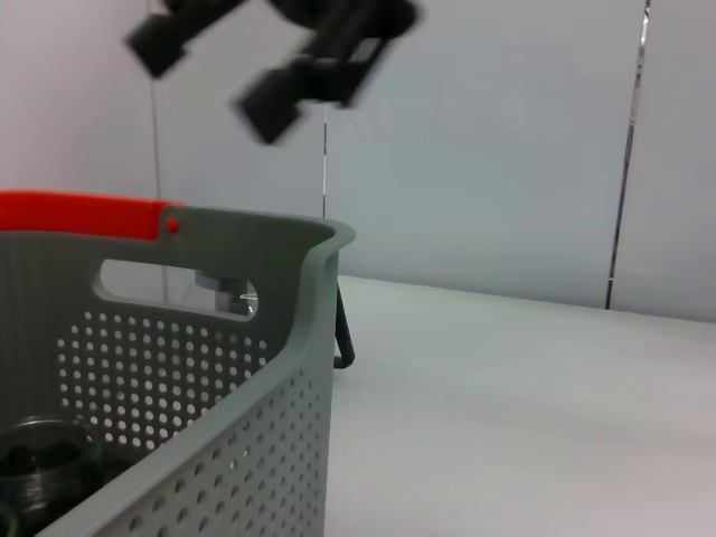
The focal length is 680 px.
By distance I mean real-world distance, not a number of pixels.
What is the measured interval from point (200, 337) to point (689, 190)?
2.036 ft

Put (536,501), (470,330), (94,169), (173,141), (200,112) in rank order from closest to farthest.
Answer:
(536,501), (94,169), (173,141), (470,330), (200,112)

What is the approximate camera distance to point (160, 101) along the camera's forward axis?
0.579 meters

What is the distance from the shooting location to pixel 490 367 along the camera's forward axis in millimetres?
648

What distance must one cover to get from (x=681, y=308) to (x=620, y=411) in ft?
0.999

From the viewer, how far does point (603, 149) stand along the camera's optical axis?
80.2 centimetres

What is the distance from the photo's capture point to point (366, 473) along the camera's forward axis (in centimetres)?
46.6

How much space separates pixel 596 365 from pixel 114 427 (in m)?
0.447

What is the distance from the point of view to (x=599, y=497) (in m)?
0.448

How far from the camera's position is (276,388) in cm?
26.6

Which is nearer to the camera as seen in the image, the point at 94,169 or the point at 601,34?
the point at 94,169

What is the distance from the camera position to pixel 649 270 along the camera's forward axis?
2.675ft

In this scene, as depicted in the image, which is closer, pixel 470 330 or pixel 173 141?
pixel 173 141

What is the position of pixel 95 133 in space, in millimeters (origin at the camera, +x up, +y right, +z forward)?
(105, -192, 518)

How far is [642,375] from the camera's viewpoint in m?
0.638

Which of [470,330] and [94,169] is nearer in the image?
[94,169]

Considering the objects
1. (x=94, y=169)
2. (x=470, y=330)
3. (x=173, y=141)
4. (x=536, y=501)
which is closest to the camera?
(x=536, y=501)

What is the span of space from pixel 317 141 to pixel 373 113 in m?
0.086

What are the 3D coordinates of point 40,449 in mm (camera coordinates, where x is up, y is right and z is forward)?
(-109, -191, 426)

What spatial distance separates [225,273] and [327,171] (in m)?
0.568

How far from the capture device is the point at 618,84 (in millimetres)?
781

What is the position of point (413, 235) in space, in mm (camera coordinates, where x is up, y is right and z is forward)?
(50, 84, 910)

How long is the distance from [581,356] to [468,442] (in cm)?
22.6
